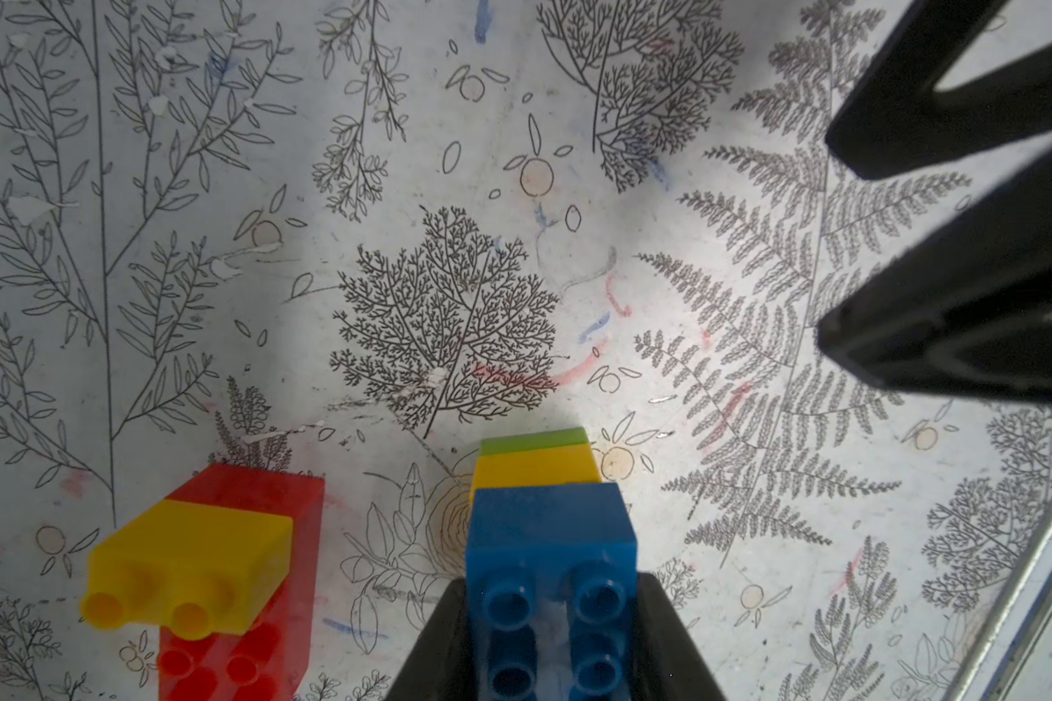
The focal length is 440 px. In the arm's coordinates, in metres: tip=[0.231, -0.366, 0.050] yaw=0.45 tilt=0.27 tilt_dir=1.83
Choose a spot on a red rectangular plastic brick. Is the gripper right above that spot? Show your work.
Red rectangular plastic brick: at (229, 680)
Going straight down, the gripper lands at: (547, 595)
Offset right in the picture ~ -0.085 m
Offset up in the picture ~ -0.038 m
Picture right, in the arm's axes = (cos(yaw), sin(yaw)) = (cos(0.45), sin(0.45)) = (0.900, 0.435)
Picture up, in the arm's axes = (-sin(yaw), cos(yaw)) = (-0.435, 0.900)
Move = offset right * picture right + offset up * picture up = -0.085 * (0.900, 0.435) + (-0.038) * (-0.435, 0.900) = (-0.060, -0.071) m
New position = tip + move = (0.231, -0.366) + (-0.060, -0.071) = (0.171, -0.437) m
Distance to move = sqrt((-0.060)**2 + (-0.071)**2) = 0.093 m
Lined up (within 0.02 m)? 0.093 >= 0.02, so no
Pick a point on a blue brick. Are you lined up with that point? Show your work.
Blue brick: at (554, 545)
Going straight down, the gripper lands at: (547, 595)
Offset right in the picture ~ 0.001 m
Offset up in the picture ~ 0.020 m
Picture right, in the arm's axes = (cos(yaw), sin(yaw)) = (cos(0.45), sin(0.45)) = (0.900, 0.435)
Picture up, in the arm's axes = (-sin(yaw), cos(yaw)) = (-0.435, 0.900)
Move = offset right * picture right + offset up * picture up = 0.001 * (0.900, 0.435) + 0.020 * (-0.435, 0.900) = (-0.008, 0.018) m
New position = tip + move = (0.231, -0.366) + (-0.008, 0.018) = (0.223, -0.348) m
Distance to move = sqrt((-0.008)**2 + 0.018**2) = 0.01970 m
Lined up (within 0.02 m)? 0.01970 < 0.02, so yes
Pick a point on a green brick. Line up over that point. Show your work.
Green brick: at (562, 437)
Going straight down, the gripper lands at: (547, 595)
Offset right in the picture ~ 0.007 m
Offset up in the picture ~ 0.019 m
Picture right, in the arm's axes = (cos(yaw), sin(yaw)) = (cos(0.45), sin(0.45)) = (0.900, 0.435)
Picture up, in the arm's axes = (-sin(yaw), cos(yaw)) = (-0.435, 0.900)
Move = offset right * picture right + offset up * picture up = 0.007 * (0.900, 0.435) + 0.019 * (-0.435, 0.900) = (-0.002, 0.020) m
New position = tip + move = (0.231, -0.366) + (-0.002, 0.020) = (0.229, -0.346) m
Distance to move = sqrt((-0.002)**2 + 0.020**2) = 0.02010 m
Lined up before moving (within 0.02 m)? 0.02010 >= 0.02, so no
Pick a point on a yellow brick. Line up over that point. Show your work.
Yellow brick: at (191, 569)
Going straight down, the gripper lands at: (547, 595)
Offset right in the picture ~ -0.074 m
Offset up in the picture ~ 0.008 m
Picture right, in the arm's axes = (cos(yaw), sin(yaw)) = (cos(0.45), sin(0.45)) = (0.900, 0.435)
Picture up, in the arm's axes = (-sin(yaw), cos(yaw)) = (-0.435, 0.900)
Move = offset right * picture right + offset up * picture up = -0.074 * (0.900, 0.435) + 0.008 * (-0.435, 0.900) = (-0.070, -0.025) m
New position = tip + move = (0.231, -0.366) + (-0.070, -0.025) = (0.161, -0.391) m
Distance to move = sqrt((-0.070)**2 + (-0.025)**2) = 0.074 m
Lined up before moving (within 0.02 m)? 0.074 >= 0.02, so no
